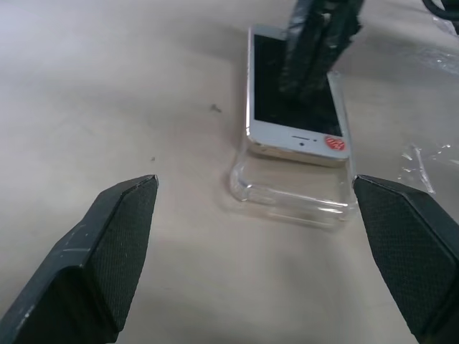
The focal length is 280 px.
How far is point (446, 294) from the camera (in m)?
0.057
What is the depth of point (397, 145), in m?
0.169
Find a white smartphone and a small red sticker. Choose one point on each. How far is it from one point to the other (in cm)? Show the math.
White smartphone: pixel (281, 130), depth ≈ 14.6 cm
Small red sticker: pixel (335, 143), depth ≈ 14.7 cm
Difference in the image plane ≈ 2.9 cm
Depth difference = 14.7 - 14.6 = 0.1 cm
Straight-line distance = sqrt(difference in the image plane^2 + depth difference^2) = sqrt(2.9^2 + 0.1^2) = 2.9 cm
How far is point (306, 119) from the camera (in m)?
0.155
